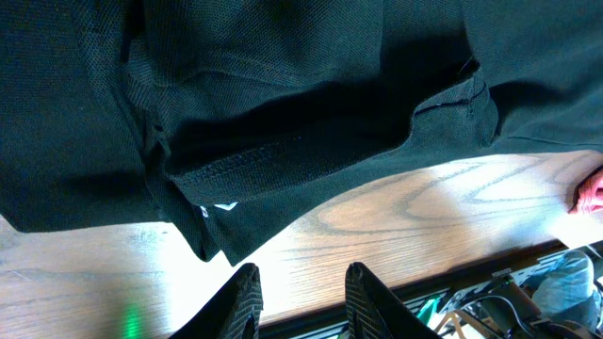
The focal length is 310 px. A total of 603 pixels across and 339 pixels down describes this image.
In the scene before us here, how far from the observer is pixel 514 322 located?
0.43 metres

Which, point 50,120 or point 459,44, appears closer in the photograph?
point 50,120

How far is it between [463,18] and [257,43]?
129mm

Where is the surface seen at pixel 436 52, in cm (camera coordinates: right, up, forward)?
(8.0, 7.2, 18.5)

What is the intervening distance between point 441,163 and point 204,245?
18.7cm

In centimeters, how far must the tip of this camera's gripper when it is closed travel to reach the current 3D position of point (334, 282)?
25.3

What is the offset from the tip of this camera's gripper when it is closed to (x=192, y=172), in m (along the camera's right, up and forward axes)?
(-0.048, 0.033, 0.038)

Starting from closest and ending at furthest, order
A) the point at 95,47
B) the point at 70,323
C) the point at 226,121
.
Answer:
the point at 95,47 < the point at 226,121 < the point at 70,323

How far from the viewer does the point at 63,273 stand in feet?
0.62

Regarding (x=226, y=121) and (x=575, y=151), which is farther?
(x=575, y=151)

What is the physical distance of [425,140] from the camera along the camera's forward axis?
0.20m

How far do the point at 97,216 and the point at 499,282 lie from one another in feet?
1.73

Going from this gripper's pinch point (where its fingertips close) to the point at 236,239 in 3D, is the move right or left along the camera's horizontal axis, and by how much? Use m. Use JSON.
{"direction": "left", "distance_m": 0.040}

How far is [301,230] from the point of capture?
9.87 inches

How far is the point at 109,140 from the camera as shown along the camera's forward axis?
0.14 metres

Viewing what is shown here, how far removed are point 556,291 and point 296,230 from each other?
0.51m

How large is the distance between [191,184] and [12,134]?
0.08 meters

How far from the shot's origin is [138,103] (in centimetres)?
13.3

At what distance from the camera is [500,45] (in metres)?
0.20

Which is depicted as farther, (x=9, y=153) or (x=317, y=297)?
(x=317, y=297)

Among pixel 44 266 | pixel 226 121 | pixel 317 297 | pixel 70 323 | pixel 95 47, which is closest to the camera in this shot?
pixel 95 47

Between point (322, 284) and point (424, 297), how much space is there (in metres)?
0.18

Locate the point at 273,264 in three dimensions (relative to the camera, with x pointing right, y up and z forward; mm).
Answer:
(-27, -82, 267)

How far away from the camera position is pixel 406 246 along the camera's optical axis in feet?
1.12

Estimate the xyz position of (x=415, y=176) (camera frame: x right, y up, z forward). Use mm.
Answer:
(96, -6, 265)

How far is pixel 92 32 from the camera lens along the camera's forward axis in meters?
0.12

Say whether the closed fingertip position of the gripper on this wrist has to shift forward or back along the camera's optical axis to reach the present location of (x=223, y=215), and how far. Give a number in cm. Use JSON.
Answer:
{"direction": "forward", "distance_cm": 8.1}
